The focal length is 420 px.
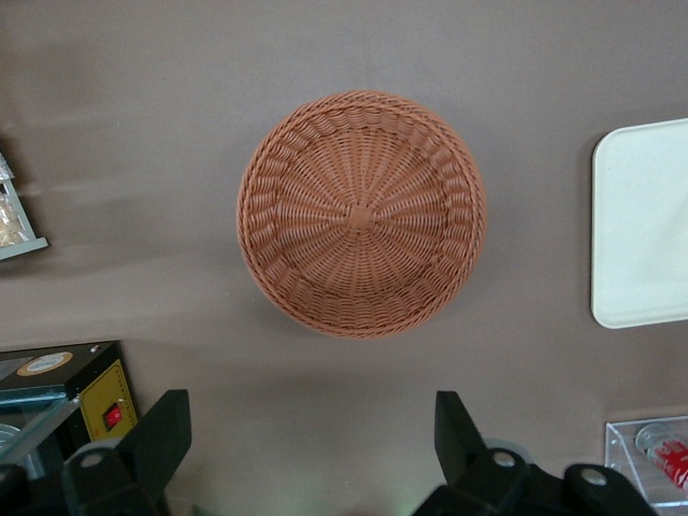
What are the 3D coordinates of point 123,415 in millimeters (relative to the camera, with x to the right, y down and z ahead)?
(-311, 211, 576)

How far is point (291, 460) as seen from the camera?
0.643 m

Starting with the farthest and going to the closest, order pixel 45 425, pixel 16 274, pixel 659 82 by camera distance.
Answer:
pixel 16 274 → pixel 659 82 → pixel 45 425

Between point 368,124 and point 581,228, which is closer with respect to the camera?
point 368,124

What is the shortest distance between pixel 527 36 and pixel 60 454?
28.87 inches

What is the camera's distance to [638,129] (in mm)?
508

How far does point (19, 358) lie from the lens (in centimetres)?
57.0

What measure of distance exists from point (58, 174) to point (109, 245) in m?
0.107

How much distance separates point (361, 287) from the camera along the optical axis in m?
0.556

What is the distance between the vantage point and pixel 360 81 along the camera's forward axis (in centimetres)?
50.0

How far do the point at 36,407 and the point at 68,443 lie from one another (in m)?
0.056

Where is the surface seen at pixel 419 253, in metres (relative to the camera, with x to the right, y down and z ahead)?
(0.094, -0.014, 0.541)

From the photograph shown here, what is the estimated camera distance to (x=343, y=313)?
546 millimetres

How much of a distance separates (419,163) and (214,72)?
27.2cm

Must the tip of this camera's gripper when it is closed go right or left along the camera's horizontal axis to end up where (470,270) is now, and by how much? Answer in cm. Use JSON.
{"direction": "right", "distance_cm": 16.1}

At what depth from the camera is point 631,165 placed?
0.521 meters

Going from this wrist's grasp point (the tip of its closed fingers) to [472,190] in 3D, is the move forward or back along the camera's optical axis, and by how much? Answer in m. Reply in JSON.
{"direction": "forward", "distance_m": 0.310}

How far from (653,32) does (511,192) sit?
0.234 m

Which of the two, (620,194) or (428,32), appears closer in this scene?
(428,32)

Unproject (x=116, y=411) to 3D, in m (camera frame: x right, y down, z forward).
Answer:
(-0.314, 0.201, 0.564)

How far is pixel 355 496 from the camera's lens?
0.658 m

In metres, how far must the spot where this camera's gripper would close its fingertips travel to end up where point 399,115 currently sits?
0.376

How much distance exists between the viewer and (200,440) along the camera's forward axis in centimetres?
63.6

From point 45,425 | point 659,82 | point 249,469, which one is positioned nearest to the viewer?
point 45,425

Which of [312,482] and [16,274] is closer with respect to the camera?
[16,274]

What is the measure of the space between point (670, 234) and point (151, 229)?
0.684m

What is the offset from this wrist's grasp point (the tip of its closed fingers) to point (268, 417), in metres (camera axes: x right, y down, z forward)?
(-0.106, 0.179, 0.461)
